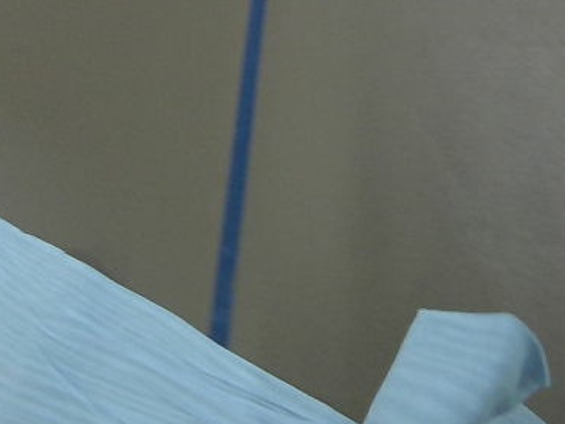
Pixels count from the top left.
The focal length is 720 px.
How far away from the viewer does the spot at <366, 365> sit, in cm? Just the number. 28.8
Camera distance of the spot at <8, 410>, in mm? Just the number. 333
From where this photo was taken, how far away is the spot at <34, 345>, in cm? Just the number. 34.4
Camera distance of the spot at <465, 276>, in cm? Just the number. 29.1
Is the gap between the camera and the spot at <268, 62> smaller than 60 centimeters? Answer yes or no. Yes.
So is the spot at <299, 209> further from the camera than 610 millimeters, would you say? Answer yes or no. No.
